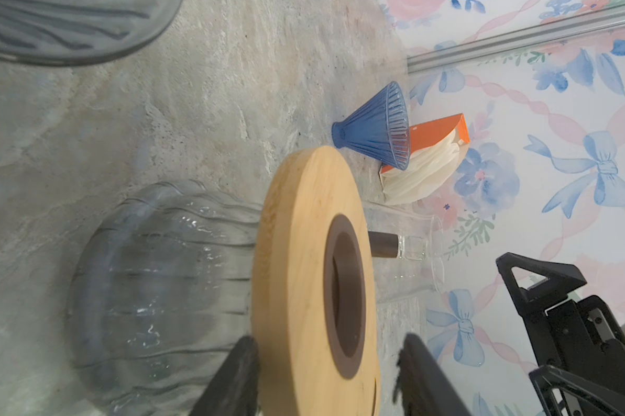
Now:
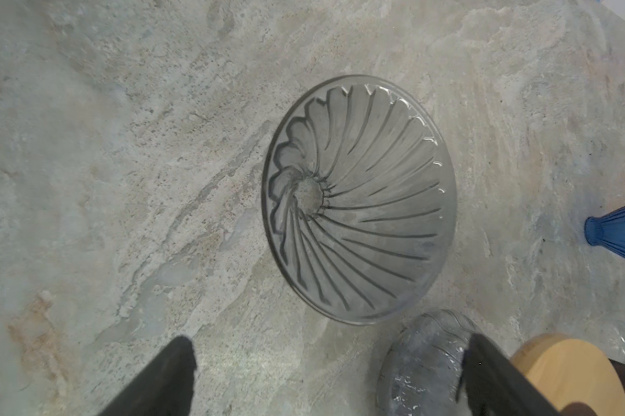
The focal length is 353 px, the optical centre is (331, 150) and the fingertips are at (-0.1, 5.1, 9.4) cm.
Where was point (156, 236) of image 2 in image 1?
out of view
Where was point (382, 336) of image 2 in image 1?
[85, 210]
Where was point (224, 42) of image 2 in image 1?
out of view
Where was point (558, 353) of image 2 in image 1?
[325, 159]
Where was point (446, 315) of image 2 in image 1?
[190, 183]
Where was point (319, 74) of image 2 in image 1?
out of view
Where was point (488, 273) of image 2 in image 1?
[244, 156]
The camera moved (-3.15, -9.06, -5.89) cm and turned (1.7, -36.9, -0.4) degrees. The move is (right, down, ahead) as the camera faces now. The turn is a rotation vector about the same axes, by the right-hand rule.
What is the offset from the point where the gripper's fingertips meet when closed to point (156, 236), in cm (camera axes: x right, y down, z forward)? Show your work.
Match in image 1: out of view, so can't triangulate
Estimated depth: about 19.8 cm
Right of the camera: about -9.8 cm
Down from the camera: about 4.5 cm
Offset = (right, down, depth) - fingertips = (-9.8, 4.5, 19.8) - (-0.1, 5.1, 9.4) = (-9.7, -0.6, 10.4) cm
If I closed now, would that point be between the fingertips? no
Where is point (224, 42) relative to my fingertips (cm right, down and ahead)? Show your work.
Match in image 1: out of view, so can't triangulate
Estimated depth: about 23.0 cm
Right of the camera: about -7.0 cm
Down from the camera: about -6.6 cm
Offset = (right, down, depth) - fingertips = (-7.0, -6.6, 23.0) - (-0.1, 5.1, 9.4) = (-6.9, -11.7, 13.6) cm
If I closed now, would that point be between the fingertips? no
